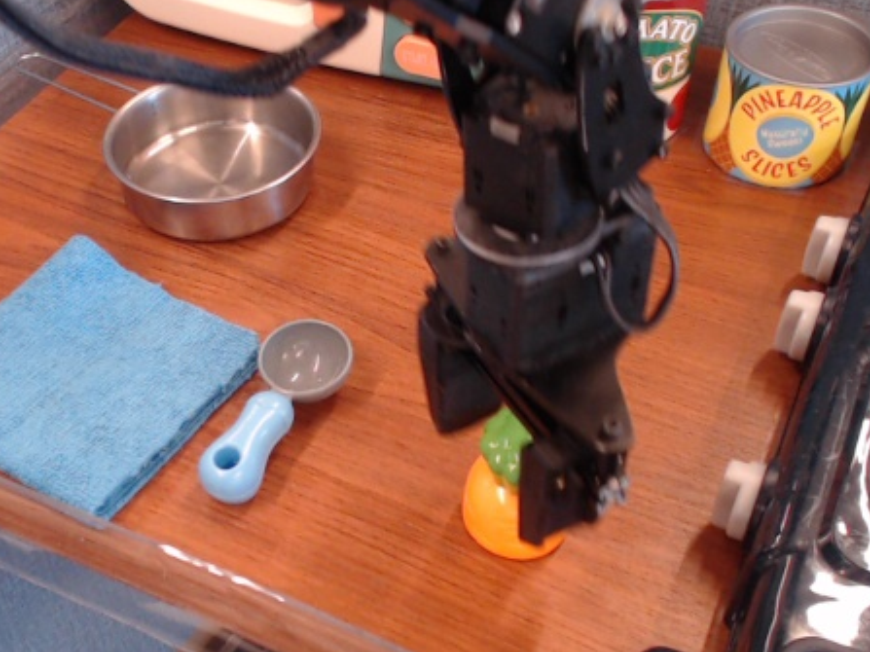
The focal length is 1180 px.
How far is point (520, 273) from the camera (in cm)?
30.7
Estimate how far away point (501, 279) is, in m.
0.32
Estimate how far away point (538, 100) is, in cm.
29.5
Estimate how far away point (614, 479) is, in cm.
33.1
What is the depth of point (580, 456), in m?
0.33
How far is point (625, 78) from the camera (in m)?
0.28
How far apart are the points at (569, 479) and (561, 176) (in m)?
0.09
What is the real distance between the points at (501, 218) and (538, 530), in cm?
10.2
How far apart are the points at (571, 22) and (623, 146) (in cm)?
4.9
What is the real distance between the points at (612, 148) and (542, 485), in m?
0.10
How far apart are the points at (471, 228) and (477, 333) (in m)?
0.05
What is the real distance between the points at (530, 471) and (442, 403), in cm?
6.2
